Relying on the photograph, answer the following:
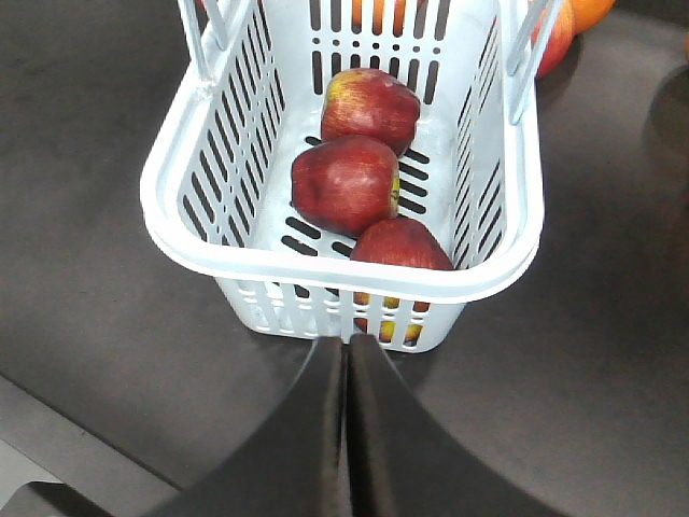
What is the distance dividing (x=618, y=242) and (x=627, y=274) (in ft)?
0.094

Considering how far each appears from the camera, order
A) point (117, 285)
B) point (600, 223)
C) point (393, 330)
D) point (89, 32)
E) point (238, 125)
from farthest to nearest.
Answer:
point (89, 32) > point (600, 223) > point (117, 285) > point (238, 125) > point (393, 330)

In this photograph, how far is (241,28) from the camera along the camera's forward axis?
1.149 ft

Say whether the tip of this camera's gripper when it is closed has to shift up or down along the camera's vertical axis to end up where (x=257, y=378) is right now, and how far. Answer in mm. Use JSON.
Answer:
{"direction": "down", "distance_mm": 63}

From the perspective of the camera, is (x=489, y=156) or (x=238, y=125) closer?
(x=489, y=156)

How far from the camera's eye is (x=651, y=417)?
1.157 ft

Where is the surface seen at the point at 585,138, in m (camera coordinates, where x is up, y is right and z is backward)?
(0.094, 0.221, -0.491)

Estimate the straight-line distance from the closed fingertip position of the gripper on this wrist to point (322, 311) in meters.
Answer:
0.191

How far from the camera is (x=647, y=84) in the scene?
534 mm

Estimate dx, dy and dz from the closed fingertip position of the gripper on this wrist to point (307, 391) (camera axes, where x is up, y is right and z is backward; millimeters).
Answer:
(5, -6, 30)

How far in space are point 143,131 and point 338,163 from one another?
0.723 feet

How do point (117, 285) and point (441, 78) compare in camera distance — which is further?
point (441, 78)

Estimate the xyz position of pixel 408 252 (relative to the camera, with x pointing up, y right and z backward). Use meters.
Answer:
(-0.007, 0.041, -0.334)

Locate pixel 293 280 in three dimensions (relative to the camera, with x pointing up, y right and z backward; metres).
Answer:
(-0.018, -0.023, -0.249)

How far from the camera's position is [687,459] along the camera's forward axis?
13.34 inches

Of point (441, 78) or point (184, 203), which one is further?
point (441, 78)

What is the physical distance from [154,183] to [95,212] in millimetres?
204

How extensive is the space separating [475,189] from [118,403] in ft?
0.893

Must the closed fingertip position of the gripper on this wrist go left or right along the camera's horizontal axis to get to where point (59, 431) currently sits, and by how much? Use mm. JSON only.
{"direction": "left", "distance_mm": 148}

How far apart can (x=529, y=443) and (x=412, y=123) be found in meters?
0.245

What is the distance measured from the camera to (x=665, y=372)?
1.212ft

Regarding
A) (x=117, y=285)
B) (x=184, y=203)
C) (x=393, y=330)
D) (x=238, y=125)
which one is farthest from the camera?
(x=117, y=285)

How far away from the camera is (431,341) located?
337 mm

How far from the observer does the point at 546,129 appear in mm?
497

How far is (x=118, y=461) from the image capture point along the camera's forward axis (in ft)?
0.899

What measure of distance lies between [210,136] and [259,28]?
118mm

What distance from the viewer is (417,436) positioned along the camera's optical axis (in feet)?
0.252
